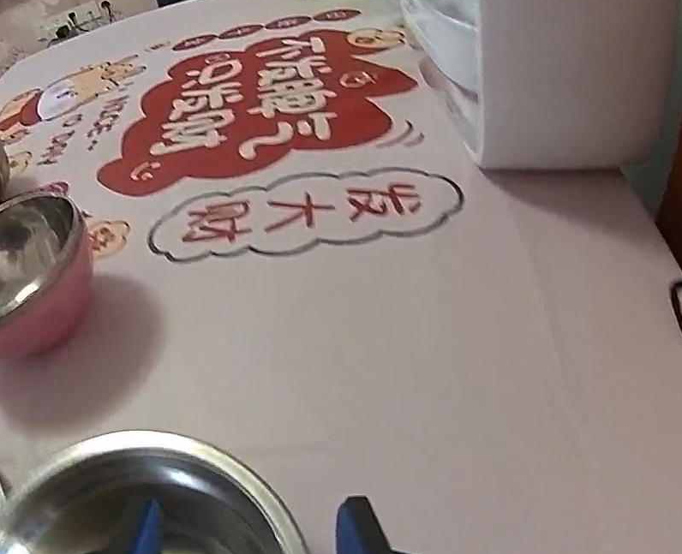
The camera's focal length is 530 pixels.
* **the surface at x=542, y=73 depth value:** 29 cm
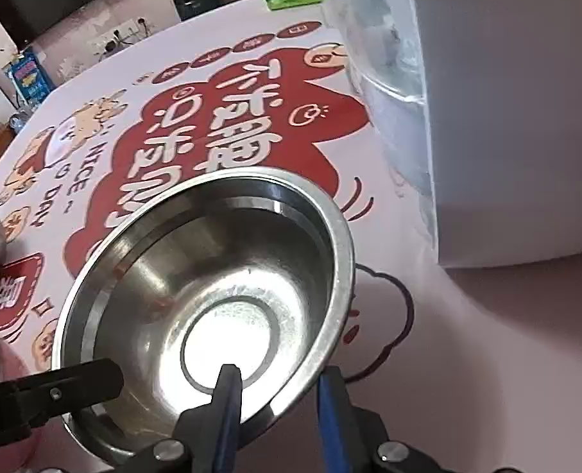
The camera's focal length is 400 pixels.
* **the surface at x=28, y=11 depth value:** 161 cm
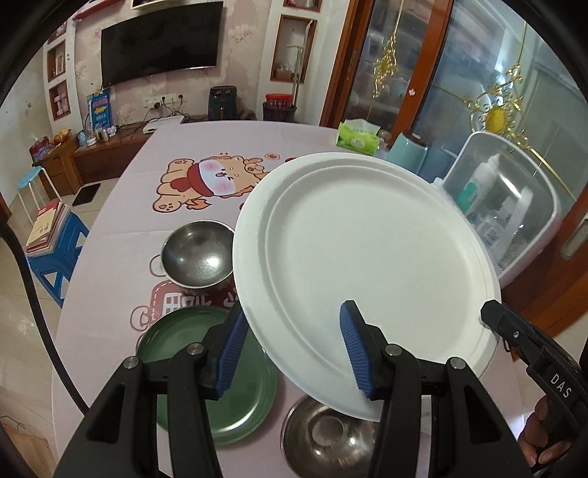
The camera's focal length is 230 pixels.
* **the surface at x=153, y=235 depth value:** 34 cm
